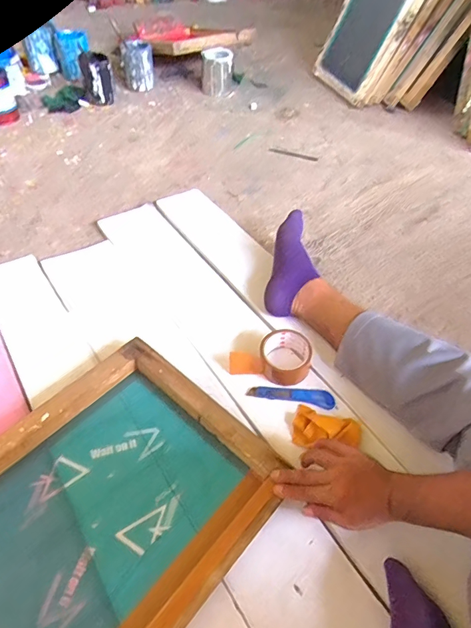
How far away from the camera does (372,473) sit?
557mm

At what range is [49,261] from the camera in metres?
0.882

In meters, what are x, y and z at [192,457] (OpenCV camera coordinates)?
(-0.065, 0.218, 0.631)

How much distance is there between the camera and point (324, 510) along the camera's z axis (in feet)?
1.832

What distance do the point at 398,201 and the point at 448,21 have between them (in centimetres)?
62.7

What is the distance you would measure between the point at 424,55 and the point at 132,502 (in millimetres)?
1482

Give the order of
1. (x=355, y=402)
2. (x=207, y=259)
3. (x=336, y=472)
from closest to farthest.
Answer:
(x=336, y=472) < (x=355, y=402) < (x=207, y=259)

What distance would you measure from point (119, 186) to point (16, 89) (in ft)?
1.624

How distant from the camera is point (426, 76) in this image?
130.5 cm

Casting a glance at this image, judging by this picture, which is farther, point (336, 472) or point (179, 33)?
point (179, 33)

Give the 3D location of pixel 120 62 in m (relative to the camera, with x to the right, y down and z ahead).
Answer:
(-0.369, -0.805, 1.326)

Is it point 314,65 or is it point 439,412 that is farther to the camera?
point 314,65

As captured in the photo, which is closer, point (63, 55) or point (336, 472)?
point (336, 472)

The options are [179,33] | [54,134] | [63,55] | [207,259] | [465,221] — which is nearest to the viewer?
[207,259]

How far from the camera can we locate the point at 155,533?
0.573 m

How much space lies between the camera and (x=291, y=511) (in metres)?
0.597

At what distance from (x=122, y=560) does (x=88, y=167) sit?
93.1 cm

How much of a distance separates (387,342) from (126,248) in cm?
58.6

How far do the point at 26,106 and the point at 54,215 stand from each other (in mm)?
508

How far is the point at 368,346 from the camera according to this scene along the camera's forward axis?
67.5cm

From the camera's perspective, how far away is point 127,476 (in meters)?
0.622

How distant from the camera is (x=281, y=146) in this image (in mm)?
1235

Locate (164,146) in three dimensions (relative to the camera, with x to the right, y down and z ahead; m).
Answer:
(-0.204, -0.481, 1.193)
